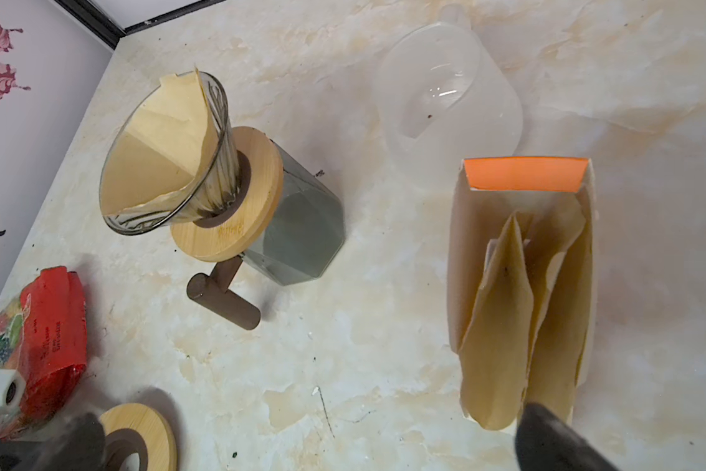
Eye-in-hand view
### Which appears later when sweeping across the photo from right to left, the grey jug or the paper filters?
the grey jug

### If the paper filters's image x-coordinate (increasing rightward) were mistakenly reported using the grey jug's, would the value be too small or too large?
too small

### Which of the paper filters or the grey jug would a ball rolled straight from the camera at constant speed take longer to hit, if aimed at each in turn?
the grey jug

